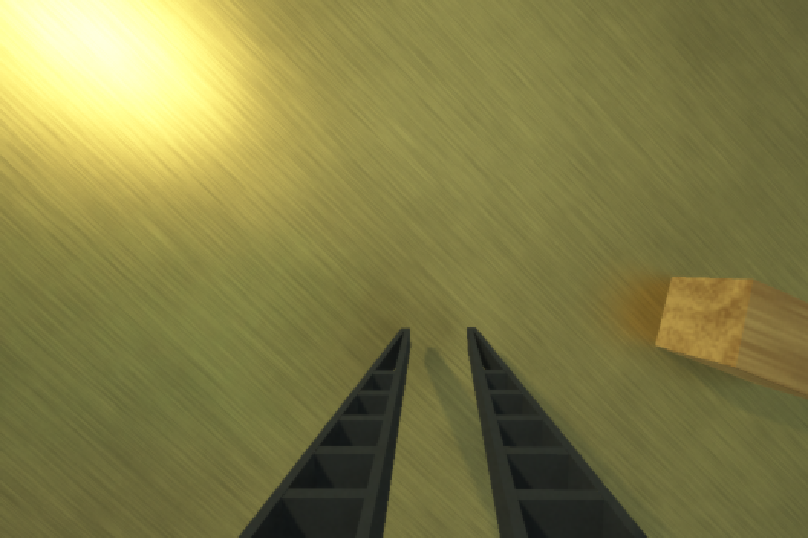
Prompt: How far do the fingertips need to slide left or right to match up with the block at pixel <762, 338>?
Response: Something like 11.4 centimetres to the right.

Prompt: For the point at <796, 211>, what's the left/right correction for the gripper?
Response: 17.9 centimetres to the right, roughly.

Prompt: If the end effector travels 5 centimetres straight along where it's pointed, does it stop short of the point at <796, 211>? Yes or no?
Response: Yes

